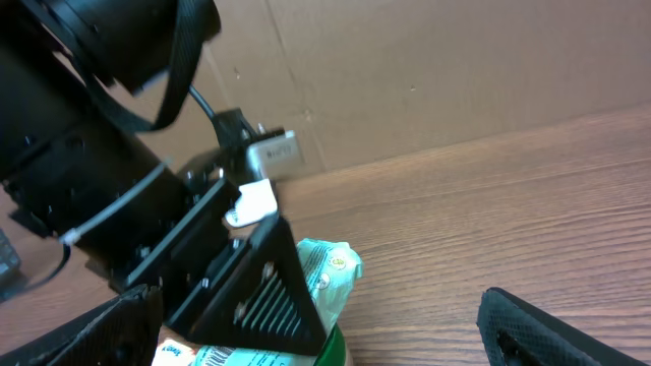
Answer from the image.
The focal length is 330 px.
The straight-line distance between the gripper tips and the green-lidded jar at pixel (336, 350) is 13.5cm.
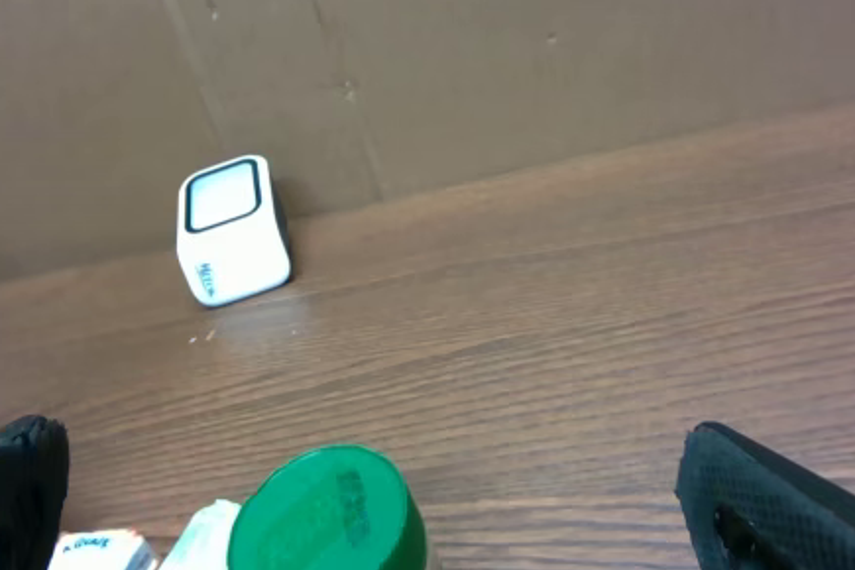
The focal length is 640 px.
The straight-line distance between the gripper tips and the green-lidded jar is 14.3cm.
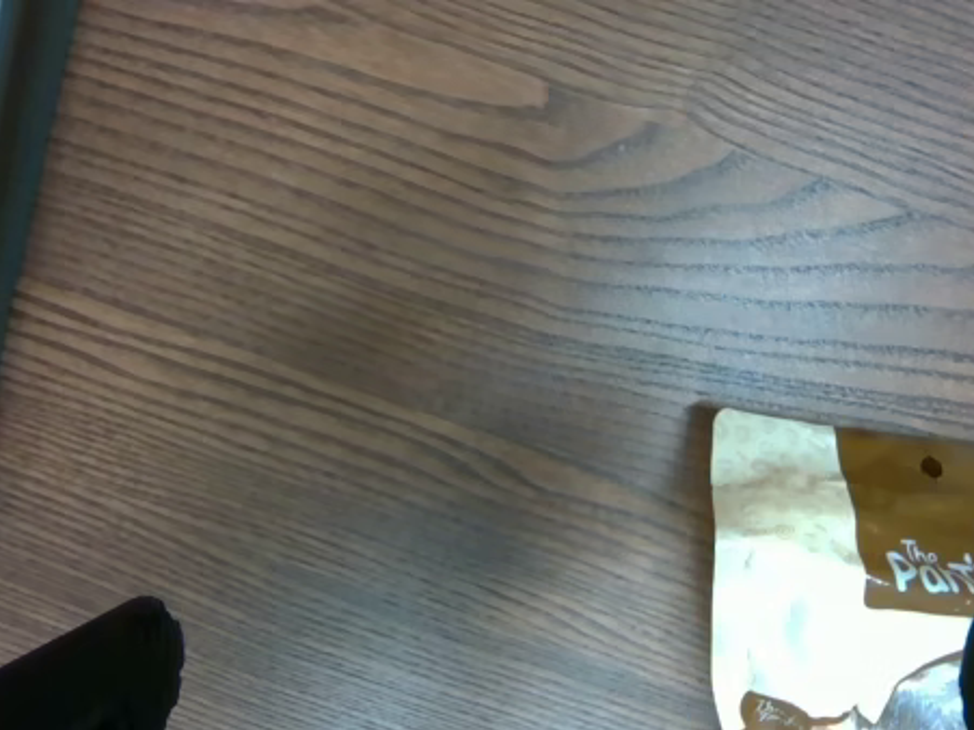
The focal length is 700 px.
The straight-line distance between the gripper tips and the brown-and-white snack bag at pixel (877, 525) is 18.5cm.
